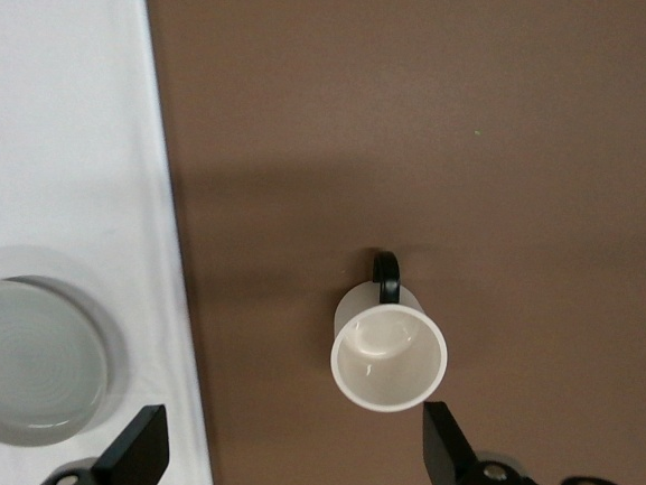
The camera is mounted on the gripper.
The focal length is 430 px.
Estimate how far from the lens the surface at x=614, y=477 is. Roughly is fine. 18 in
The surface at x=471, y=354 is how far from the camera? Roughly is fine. 17 in
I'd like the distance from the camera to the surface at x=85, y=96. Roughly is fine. 15 in
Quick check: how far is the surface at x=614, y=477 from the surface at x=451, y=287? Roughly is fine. 12 in
